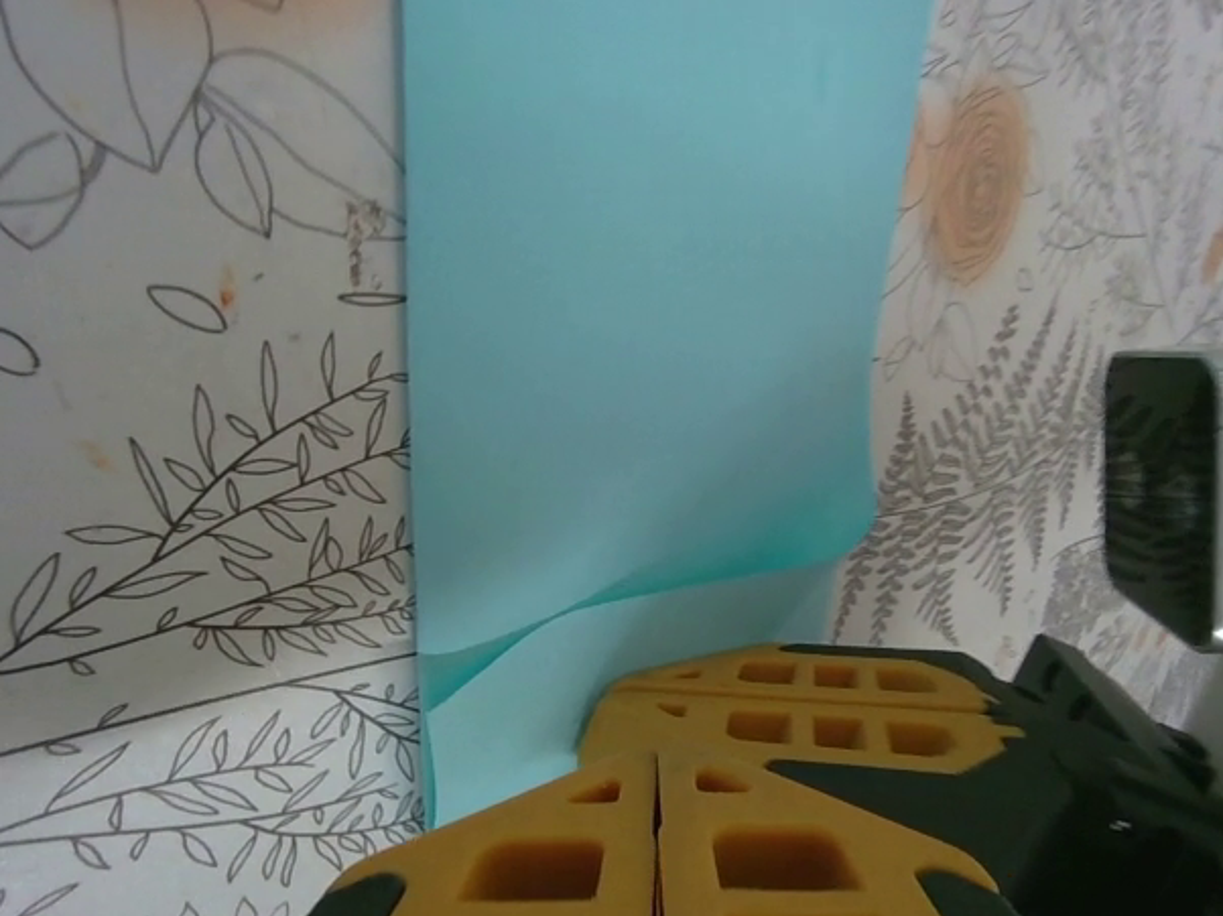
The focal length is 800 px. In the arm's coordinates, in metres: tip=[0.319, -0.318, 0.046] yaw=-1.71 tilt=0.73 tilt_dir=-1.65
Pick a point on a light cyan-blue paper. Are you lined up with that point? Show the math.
Light cyan-blue paper: at (653, 183)
Going straight down, the gripper lands at: (494, 654)
Gap right in the picture ~ 0.031 m
Gap up in the picture ~ 0.064 m
Picture right, in the arm's axes = (cos(yaw), sin(yaw)) = (cos(-1.71), sin(-1.71)) = (-0.139, -0.990)
Picture up, in the arm's axes = (-sin(yaw), cos(yaw)) = (0.990, -0.139)
Move = gap right * picture right + gap up * picture up = 0.031 * (-0.139, -0.990) + 0.064 * (0.990, -0.139) = (0.059, -0.040) m
New position = tip + move = (0.319, -0.318) + (0.059, -0.040) = (0.378, -0.358) m
Length of the move = sqrt(0.059**2 + (-0.040)**2) = 0.071 m
Lined up (within 0.02 m)? 0.071 >= 0.02, so no
